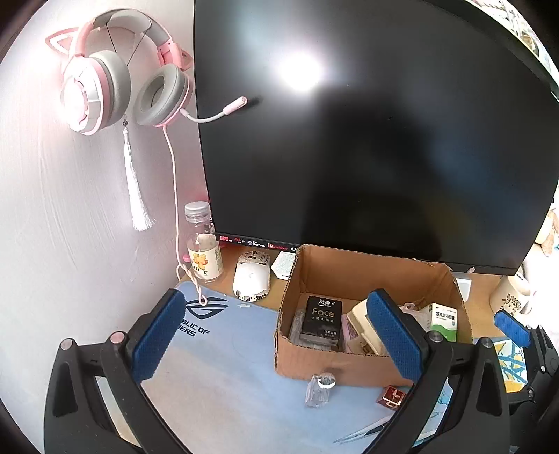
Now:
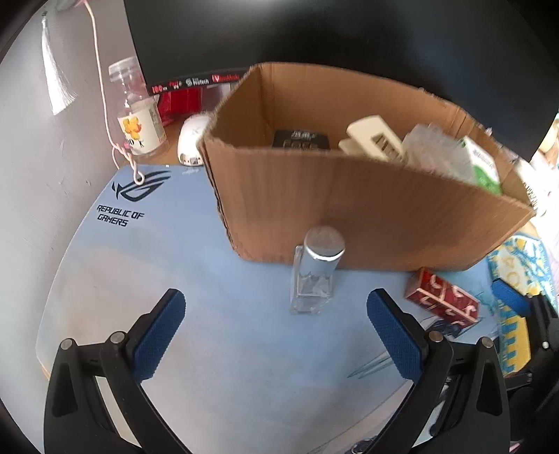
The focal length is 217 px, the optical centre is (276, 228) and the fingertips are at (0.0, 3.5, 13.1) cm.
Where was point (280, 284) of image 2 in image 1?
[301, 391]
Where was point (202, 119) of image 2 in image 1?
[255, 266]
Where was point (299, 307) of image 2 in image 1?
[310, 404]
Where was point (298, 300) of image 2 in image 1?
[309, 401]
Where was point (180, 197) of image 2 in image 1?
[237, 325]
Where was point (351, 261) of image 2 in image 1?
[345, 381]
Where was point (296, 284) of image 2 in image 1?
[310, 393]
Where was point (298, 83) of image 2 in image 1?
[327, 261]
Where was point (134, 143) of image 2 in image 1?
[199, 270]
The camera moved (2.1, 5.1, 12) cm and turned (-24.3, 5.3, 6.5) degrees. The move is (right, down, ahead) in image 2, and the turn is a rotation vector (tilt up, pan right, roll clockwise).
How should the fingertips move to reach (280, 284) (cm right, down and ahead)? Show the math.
Same point in image 1: (301, 391)
Lens distortion: too large to triangulate
Estimated depth ≈ 15.6 cm
Right of the camera = (x - centre x) · depth / focal length = (280 - 276) · 15.6 / 217 = 0.3 cm
Down from the camera = (y - centre y) · depth / focal length = (284 - 228) · 15.6 / 217 = 4.0 cm
Offset = (right, down, depth) - fingertips = (0.3, 4.0, 15.6) - (0.0, 3.5, 13.1) = (0.3, 0.5, 2.5) cm
Between the fingers? no
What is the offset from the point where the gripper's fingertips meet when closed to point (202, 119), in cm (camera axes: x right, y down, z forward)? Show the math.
Same point in image 1: (255, 266)
Lens distortion: too large to triangulate
Estimated depth ≈ 23.7 cm
Right of the camera ≈ -9.4 cm
Down from the camera ≈ -13.8 cm
Offset = (right, down, depth) - fingertips = (-9.4, -13.8, 23.7) - (0.0, 3.5, 13.1) = (-9.4, -17.3, 10.6) cm
Between the fingers? no
